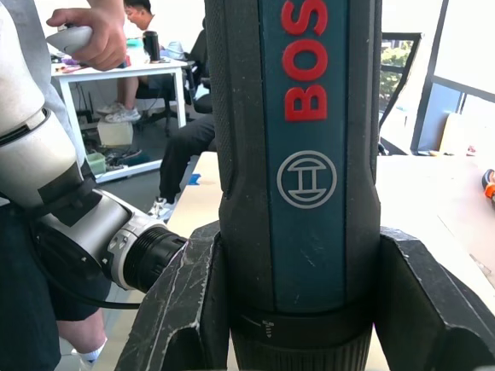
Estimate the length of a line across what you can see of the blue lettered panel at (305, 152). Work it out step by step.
Physical size ≈ 1.5 cm
Edges: (267, 152), (345, 152)
Apparent size = 345 − 267 = 78 px
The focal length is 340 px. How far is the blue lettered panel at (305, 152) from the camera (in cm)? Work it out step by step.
Depth = focal length × physical size ÷ apparent size = 340 × 1.5 ÷ 78 = 6.5 cm
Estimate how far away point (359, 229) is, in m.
0.072
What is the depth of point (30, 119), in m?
0.229
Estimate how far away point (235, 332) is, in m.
0.082
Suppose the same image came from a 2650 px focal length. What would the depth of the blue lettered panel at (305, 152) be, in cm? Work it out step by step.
Depth = focal length × physical size ÷ apparent size = 2650 × 1.5 ÷ 78 = 51.0 cm
